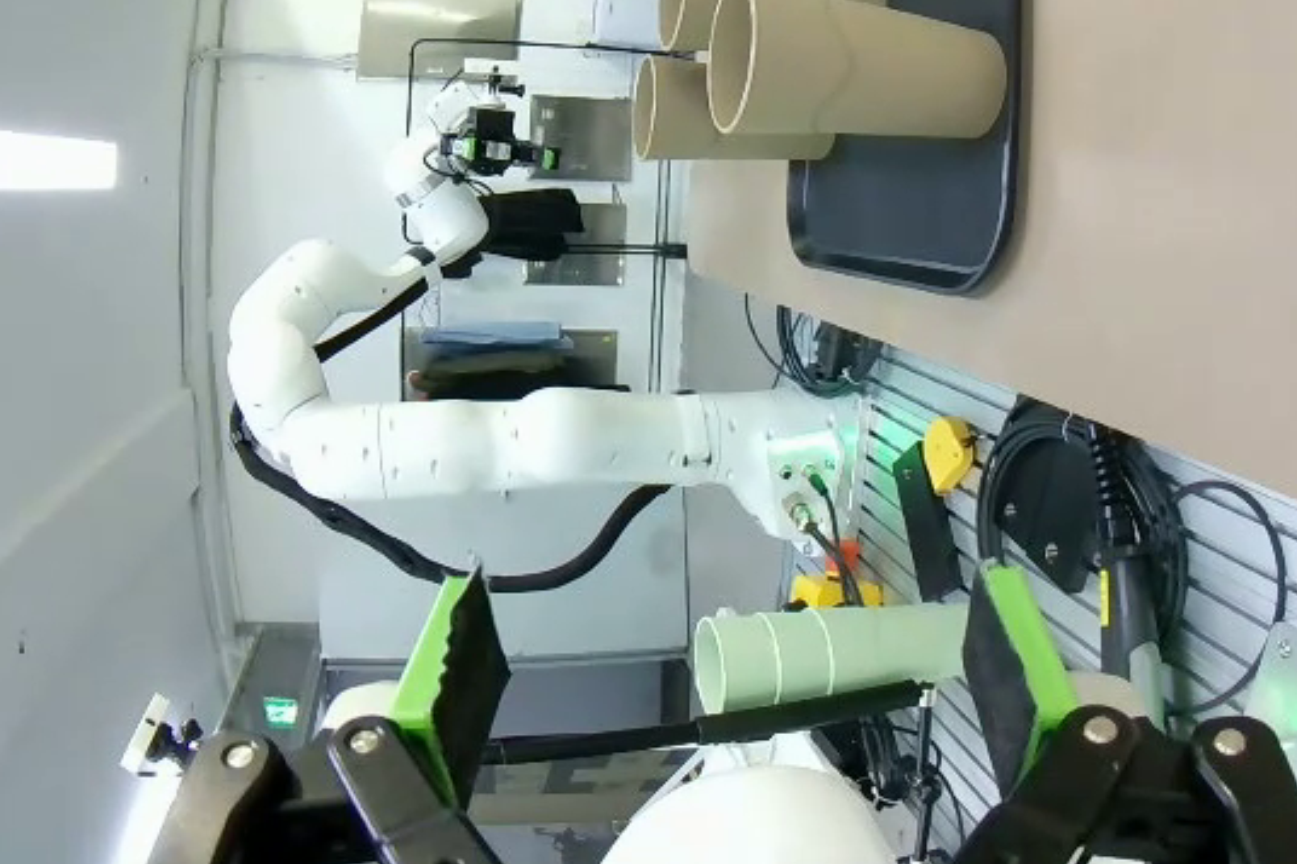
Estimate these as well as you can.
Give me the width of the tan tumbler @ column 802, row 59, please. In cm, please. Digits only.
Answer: 7.3
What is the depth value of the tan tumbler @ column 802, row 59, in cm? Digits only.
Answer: 43.1
